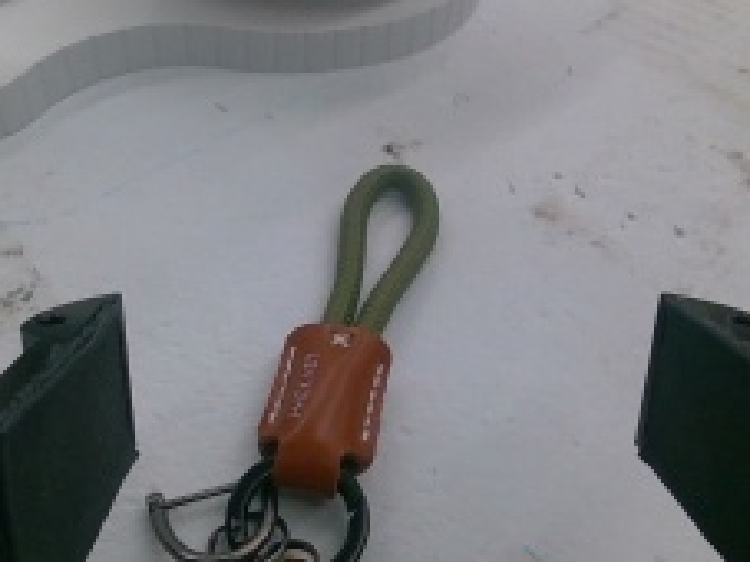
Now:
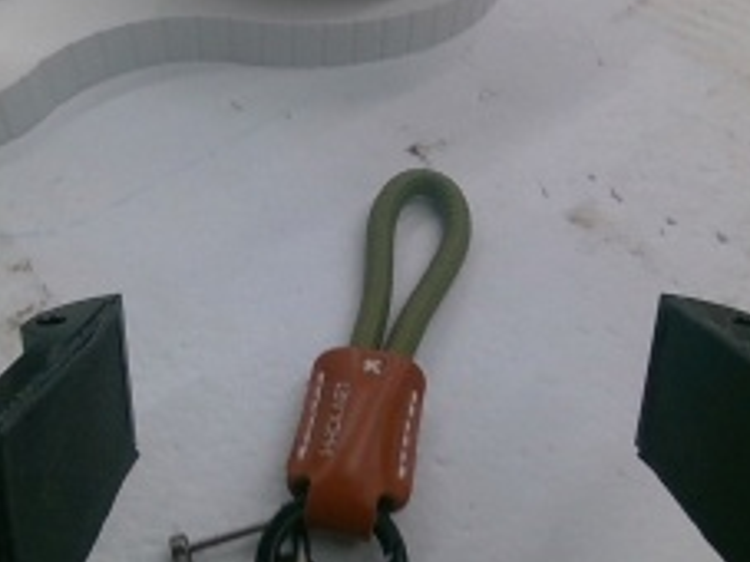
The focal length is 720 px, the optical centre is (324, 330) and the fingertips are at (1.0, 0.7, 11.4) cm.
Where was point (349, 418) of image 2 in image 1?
[317, 387]
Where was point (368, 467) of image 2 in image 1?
[334, 431]
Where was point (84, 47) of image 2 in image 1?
[77, 51]
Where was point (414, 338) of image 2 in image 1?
[382, 318]
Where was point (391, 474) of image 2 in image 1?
[355, 437]
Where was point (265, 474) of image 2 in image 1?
[239, 441]
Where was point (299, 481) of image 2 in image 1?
[268, 442]
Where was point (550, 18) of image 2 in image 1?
[522, 30]
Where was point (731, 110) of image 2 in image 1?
[692, 116]
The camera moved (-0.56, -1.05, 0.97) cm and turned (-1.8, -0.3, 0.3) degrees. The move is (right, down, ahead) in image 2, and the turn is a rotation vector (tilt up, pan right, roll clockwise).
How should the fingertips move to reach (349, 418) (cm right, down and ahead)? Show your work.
In image 1: (317, 387)
Lens distortion: small
With the camera's turn undone = (317, 387) rotated by (1.8, 0.3, -0.3) degrees = (321, 364)
Parallax in y = 364 − 418 = -54 px
Pixels from centre = 364 − 330 = 34 px
Depth = (focal length × move down − pixels from centre × move ahead) / parallax = (720 × (-1.05) − 34 × 0.97) / (-54) = (-756 − 32.98) / (-54) = -788.98 / (-54) = 14.6 cm
Right of the camera = (x − centre x) × depth / focal length = (349 − 324) × 14.6 / 720 = 0.5 cm
Down from the camera = (y − centre y) × depth / focal length = (418 − 330) × 14.6 / 720 = 1.8 cm
Offset = (right, down, depth) − fingertips = (0.5, 1.8, 14.6) − (1.0, 0.7, 11.4) = (-0.5, 1.1, 3.2) cm
Between the fingers? no
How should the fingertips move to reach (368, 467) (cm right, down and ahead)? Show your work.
In image 1: (334, 431)
Lens distortion: small
With the camera's turn undone = (334, 431) rotated by (1.8, 0.3, -0.3) degrees = (338, 408)
Parallax in y = 408 − 467 = -59 px
Pixels from centre = 408 − 330 = 78 px
Depth = (focal length × move down − pixels from centre × move ahead) / parallax = (720 × (-1.05) − 78 × 0.97) / (-59) = (-756 − 75.66) / (-59) = -831.66 / (-59) = 14.1 cm
Right of the camera = (x − centre x) × depth / focal length = (368 − 324) × 14.1 / 720 = 0.9 cm
Down from the camera = (y − centre y) × depth / focal length = (467 − 330) × 14.1 / 720 = 2.7 cm
Offset = (right, down, depth) − fingertips = (0.9, 2.7, 14.1) − (1.0, 0.7, 11.4) = (-0.1, 2.0, 2.7) cm
Between the fingers? no
